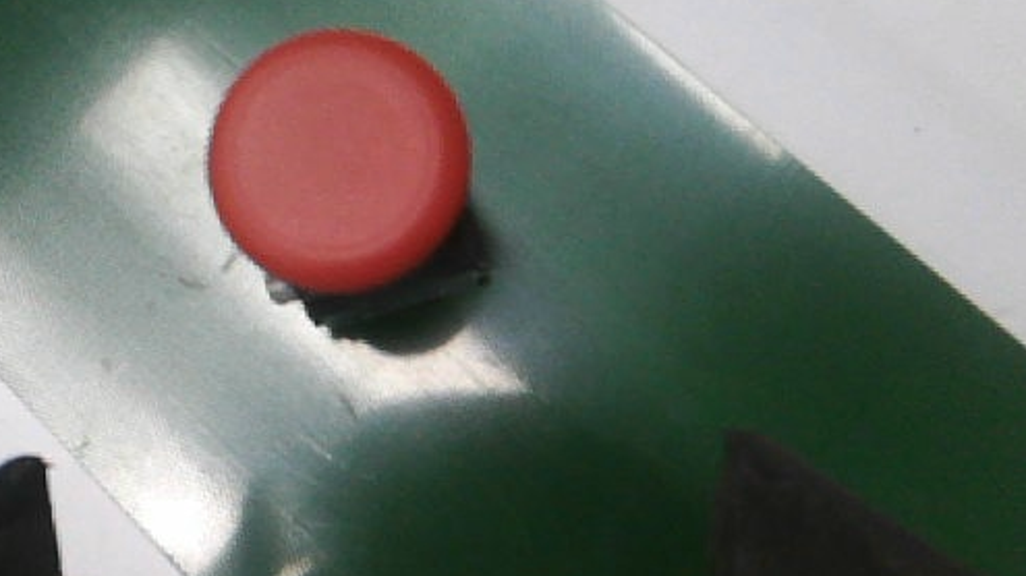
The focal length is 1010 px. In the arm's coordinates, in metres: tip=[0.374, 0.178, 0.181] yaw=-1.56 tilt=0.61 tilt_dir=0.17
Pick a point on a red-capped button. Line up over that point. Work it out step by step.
Red-capped button: pixel (338, 150)
Where the gripper would land: (442, 514)
Error right in the picture ≈ -0.006 m
Error up in the picture ≈ 0.048 m
Picture right, in the arm's axes = (cos(yaw), sin(yaw)) = (cos(-1.56), sin(-1.56)) = (0.011, -1.000)
Picture up, in the arm's axes = (-sin(yaw), cos(yaw)) = (1.000, 0.011)
Move = error right × picture right + error up × picture up = -0.006 × (0.011, -1.000) + 0.048 × (1.000, 0.011) = (0.048, 0.007) m
Target = tip + move = (0.374, 0.178) + (0.048, 0.007) = (0.422, 0.185) m
Length of the move = √(0.048² + 0.007²) = 0.049 m
Lined up already (within 0.02 m)? 0.049 ≥ 0.02, so no
